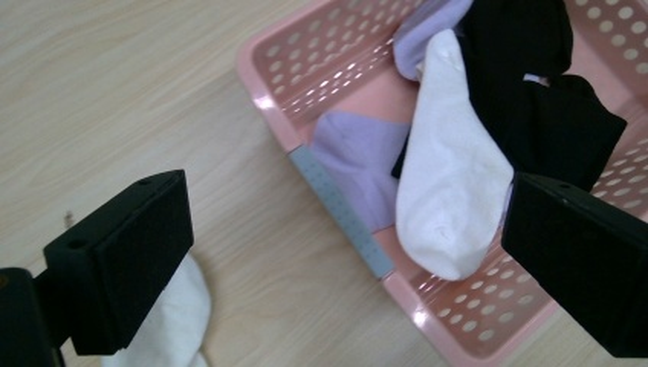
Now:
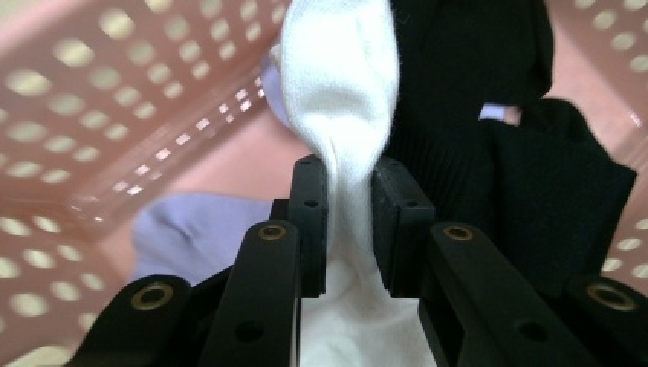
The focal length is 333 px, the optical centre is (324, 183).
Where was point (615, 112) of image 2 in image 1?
[614, 88]
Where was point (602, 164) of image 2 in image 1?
[603, 113]
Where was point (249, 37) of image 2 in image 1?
[387, 22]
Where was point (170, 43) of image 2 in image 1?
[360, 17]
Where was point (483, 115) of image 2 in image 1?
[526, 78]
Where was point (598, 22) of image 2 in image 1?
[602, 28]
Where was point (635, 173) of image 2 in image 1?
[626, 122]
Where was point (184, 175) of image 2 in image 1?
[339, 102]
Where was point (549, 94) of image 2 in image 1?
[569, 71]
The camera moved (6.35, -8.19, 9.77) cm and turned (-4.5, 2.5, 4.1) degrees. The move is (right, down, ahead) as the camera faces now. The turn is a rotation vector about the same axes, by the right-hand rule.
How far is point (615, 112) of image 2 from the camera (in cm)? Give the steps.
In image 1: (614, 88)
Lens distortion: small
Corrected for the turn = (614, 88) rotated by (4.5, -2.5, -4.1) degrees = (589, 43)
Disparity in y = 43 - 112 = -69 px
Pixels from centre = 43 - 183 = -140 px
Depth = (focal length × move down - pixels from centre × move ahead) / disparity = (333 × (-8.19) - (-140) × 9.77) / (-69) = (-2727.27 - (-1367.8)) / (-69) = -1359.47 / (-69) = 19.7 cm
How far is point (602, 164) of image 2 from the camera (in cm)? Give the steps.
In image 1: (603, 113)
Lens distortion: small
Corrected for the turn = (603, 113) rotated by (4.5, -2.5, -4.1) degrees = (578, 69)
Disparity in y = 69 - 164 = -95 px
Pixels from centre = 69 - 183 = -114 px
Depth = (focal length × move down - pixels from centre × move ahead) / disparity = (333 × (-8.19) - (-114) × 9.77) / (-95) = (-2727.27 - (-1113.78)) / (-95) = -1613.49 / (-95) = 17.0 cm
